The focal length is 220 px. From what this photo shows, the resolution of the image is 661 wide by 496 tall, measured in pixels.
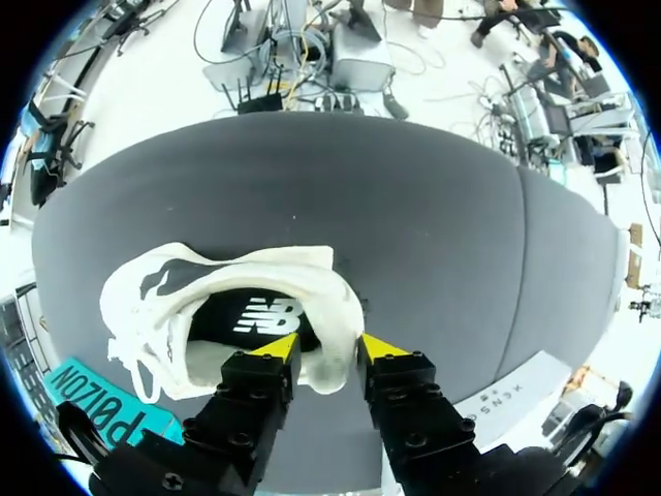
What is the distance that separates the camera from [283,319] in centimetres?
16.5

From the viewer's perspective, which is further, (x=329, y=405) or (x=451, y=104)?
(x=451, y=104)

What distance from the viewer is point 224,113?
752 millimetres

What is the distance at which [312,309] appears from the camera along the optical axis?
0.116m

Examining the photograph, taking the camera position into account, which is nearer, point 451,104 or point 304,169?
point 304,169

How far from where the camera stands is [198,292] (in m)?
0.102

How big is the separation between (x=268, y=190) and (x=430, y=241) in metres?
0.168

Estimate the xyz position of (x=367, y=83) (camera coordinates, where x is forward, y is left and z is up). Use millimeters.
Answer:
(709, -153, 723)

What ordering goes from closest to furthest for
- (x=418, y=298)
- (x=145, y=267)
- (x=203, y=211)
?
(x=145, y=267)
(x=203, y=211)
(x=418, y=298)

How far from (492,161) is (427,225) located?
0.143 metres

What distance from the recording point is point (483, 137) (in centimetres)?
96.3

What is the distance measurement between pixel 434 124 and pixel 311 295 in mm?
1232

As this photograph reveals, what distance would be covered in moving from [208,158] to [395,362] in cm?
23.2

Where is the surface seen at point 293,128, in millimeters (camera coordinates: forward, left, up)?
(186, 36, 122)

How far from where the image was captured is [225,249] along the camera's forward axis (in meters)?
0.193

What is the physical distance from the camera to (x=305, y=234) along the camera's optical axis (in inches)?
7.81

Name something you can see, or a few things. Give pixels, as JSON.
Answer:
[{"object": "sneaker", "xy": [208, 300]}]

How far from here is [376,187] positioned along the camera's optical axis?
19.9 centimetres
